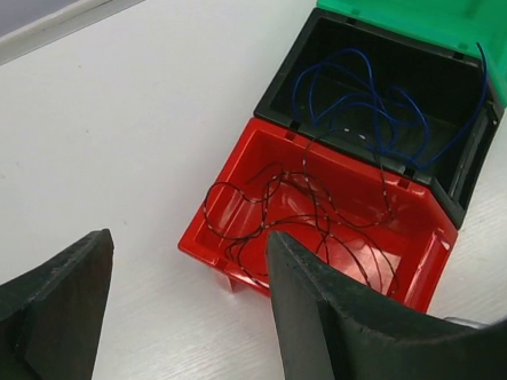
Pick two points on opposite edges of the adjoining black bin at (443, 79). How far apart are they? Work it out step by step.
Physical span ≈ 17.5 cm
Edges: (292, 46), (486, 153)
Span in pixels = √((486 − 292)² + (153 − 46)²) = 222 px
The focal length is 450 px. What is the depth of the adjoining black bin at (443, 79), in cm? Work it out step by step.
Distance from the camera = focal length × physical span / span in pixels = 450 × 17.5 / 222 = 35.5 cm
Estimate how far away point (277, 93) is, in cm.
36.5
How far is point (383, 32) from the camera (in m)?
0.371
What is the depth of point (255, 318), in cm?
37.3
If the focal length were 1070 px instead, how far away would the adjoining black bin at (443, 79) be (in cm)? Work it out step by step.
Distance from the camera = focal length × physical span / span in pixels = 1070 × 17.5 / 222 = 84.3 cm
